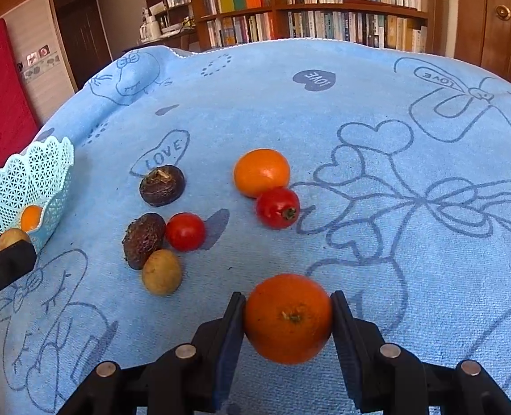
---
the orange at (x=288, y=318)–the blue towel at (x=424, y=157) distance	19.7 cm
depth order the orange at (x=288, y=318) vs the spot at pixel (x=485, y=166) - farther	the spot at pixel (x=485, y=166)
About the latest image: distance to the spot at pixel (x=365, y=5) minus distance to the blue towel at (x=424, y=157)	65.2 cm
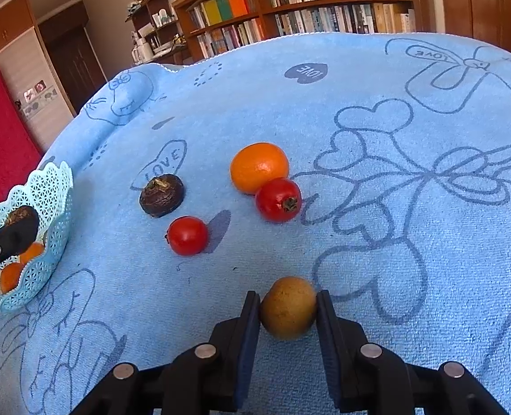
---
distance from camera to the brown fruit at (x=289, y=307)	10.4 cm
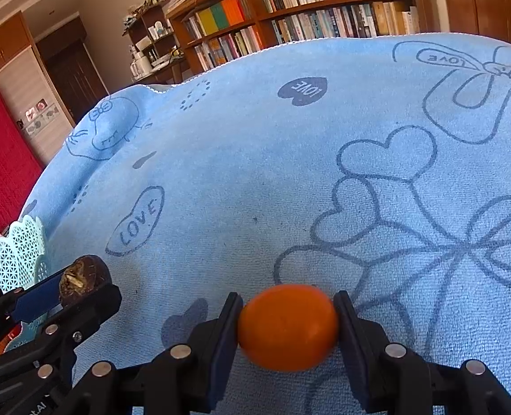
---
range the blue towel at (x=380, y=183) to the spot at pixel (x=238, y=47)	166.0 cm
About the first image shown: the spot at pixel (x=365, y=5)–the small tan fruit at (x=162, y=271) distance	124.7 cm
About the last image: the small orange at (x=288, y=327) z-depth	9.1 cm
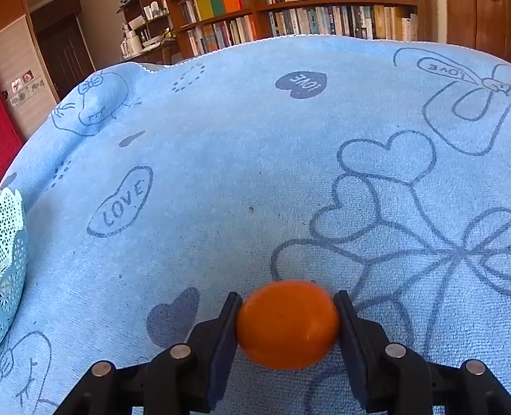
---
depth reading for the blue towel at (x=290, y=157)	20.1 cm
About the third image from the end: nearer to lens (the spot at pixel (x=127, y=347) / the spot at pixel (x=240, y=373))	the spot at pixel (x=240, y=373)
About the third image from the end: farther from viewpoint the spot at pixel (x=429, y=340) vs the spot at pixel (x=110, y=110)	the spot at pixel (x=110, y=110)
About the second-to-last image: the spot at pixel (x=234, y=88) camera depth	38.2 cm
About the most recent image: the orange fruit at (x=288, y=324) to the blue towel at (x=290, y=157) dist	13.5 cm
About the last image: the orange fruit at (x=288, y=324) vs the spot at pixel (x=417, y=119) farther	the spot at pixel (x=417, y=119)
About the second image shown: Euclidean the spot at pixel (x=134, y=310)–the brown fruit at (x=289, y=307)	11.5 cm
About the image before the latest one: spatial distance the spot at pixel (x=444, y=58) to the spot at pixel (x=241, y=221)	33.2 cm
